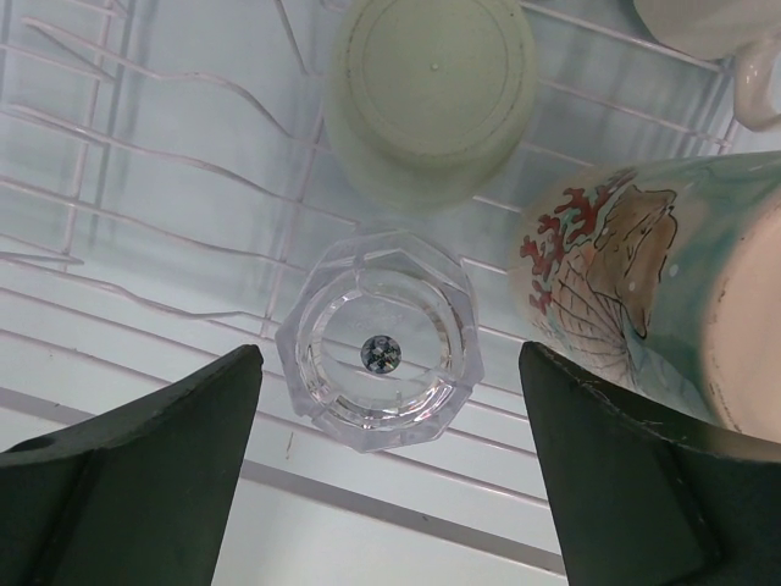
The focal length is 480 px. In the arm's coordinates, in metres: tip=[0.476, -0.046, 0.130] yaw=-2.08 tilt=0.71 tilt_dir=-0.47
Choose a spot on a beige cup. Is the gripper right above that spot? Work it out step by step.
Beige cup: pixel (635, 293)
Going straight down, the gripper lands at: (389, 347)
Error right in the image ≈ 0.065 m
Error up in the image ≈ 0.023 m
Image right, in the arm's axes = (cos(yaw), sin(yaw)) = (cos(-2.08), sin(-2.08)) = (-0.487, -0.873)
Image up, in the arm's axes = (-sin(yaw), cos(yaw)) = (0.873, -0.487)
Move = error right · image right + error up · image up = 0.065 · (-0.487, -0.873) + 0.023 · (0.873, -0.487) = (-0.012, -0.068) m
Goal = tip + move = (0.476, -0.046) + (-0.012, -0.068) = (0.464, -0.114) m
Length of the move = √((-0.012)² + (-0.068)²) = 0.069 m
Lined up (within 0.02 m)? 0.069 ≥ 0.02, so no
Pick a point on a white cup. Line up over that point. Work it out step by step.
White cup: pixel (720, 31)
Going straight down, the gripper lands at: (389, 347)
Error right in the image ≈ 0.134 m
Error up in the image ≈ 0.116 m
Image right, in the arm's axes = (cos(yaw), sin(yaw)) = (cos(-2.08), sin(-2.08)) = (-0.487, -0.873)
Image up, in the arm's axes = (-sin(yaw), cos(yaw)) = (0.873, -0.487)
Move = error right · image right + error up · image up = 0.134 · (-0.487, -0.873) + 0.116 · (0.873, -0.487) = (0.036, -0.173) m
Goal = tip + move = (0.476, -0.046) + (0.036, -0.173) = (0.512, -0.219) m
Length of the move = √(0.036² + (-0.173)²) = 0.177 m
Lined up before the move (within 0.02 m)? 0.177 ≥ 0.02, so no
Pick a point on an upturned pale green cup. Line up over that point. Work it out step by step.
Upturned pale green cup: pixel (430, 92)
Going straight down, the gripper lands at: (389, 347)
Error right in the image ≈ 0.012 m
Error up in the image ≈ 0.074 m
Image right, in the arm's axes = (cos(yaw), sin(yaw)) = (cos(-2.08), sin(-2.08)) = (-0.487, -0.873)
Image up, in the arm's axes = (-sin(yaw), cos(yaw)) = (0.873, -0.487)
Move = error right · image right + error up · image up = 0.012 · (-0.487, -0.873) + 0.074 · (0.873, -0.487) = (0.059, -0.047) m
Goal = tip + move = (0.476, -0.046) + (0.059, -0.047) = (0.535, -0.093) m
Length of the move = √(0.059² + (-0.047)²) = 0.075 m
Lined up before the move (within 0.02 m)? 0.075 ≥ 0.02, so no
